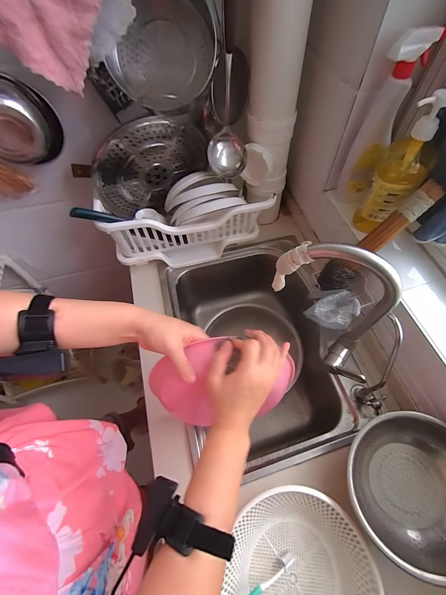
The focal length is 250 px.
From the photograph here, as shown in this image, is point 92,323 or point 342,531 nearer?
point 92,323

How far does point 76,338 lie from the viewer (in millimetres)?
371

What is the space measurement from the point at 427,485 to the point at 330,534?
0.203 meters

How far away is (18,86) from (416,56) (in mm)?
719

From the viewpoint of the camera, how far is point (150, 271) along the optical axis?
2.598 feet

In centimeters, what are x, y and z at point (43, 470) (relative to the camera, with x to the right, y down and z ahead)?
(-23.5, 23.3, 35.9)

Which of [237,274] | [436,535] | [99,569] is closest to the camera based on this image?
[99,569]

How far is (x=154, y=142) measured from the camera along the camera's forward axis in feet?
1.979

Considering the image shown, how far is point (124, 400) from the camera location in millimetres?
1304

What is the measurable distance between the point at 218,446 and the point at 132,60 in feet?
2.275

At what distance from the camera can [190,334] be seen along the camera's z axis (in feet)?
1.280

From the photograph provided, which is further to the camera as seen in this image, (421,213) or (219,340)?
(421,213)

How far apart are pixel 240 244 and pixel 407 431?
0.620 metres

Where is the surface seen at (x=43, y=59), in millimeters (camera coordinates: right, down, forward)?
(-287, -389, 465)

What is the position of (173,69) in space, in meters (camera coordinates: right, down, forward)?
(-0.091, -0.446, 0.529)

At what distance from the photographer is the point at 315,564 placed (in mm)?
416

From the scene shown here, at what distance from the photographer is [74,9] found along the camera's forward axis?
1.431 feet

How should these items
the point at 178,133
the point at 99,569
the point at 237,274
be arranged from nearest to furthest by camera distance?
1. the point at 99,569
2. the point at 178,133
3. the point at 237,274

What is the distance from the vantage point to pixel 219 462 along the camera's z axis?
0.305 meters

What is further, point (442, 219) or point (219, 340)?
point (442, 219)

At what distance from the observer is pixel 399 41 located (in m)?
0.390

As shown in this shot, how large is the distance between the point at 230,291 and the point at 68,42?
660 millimetres

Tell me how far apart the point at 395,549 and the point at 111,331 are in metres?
0.565
